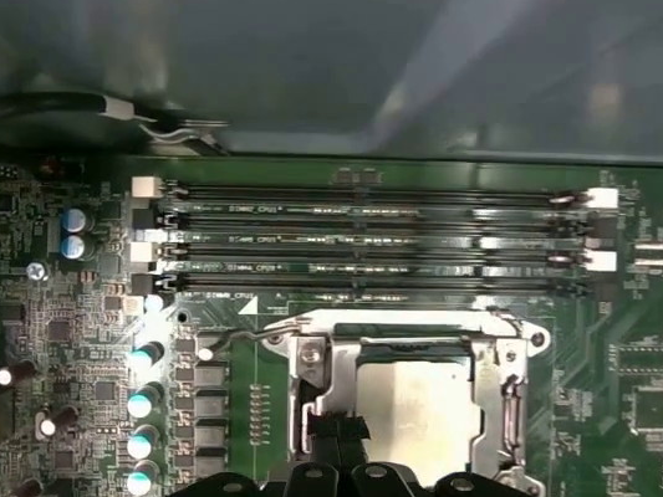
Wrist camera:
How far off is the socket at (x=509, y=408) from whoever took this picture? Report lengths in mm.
about 176 mm

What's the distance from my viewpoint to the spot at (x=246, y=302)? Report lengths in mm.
about 172 mm

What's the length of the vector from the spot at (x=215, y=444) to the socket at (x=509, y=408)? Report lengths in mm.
about 103 mm

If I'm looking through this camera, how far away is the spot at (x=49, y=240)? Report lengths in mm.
about 166 mm

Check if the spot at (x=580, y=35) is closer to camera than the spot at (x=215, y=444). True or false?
true

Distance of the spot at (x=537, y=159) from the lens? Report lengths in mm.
about 177 mm

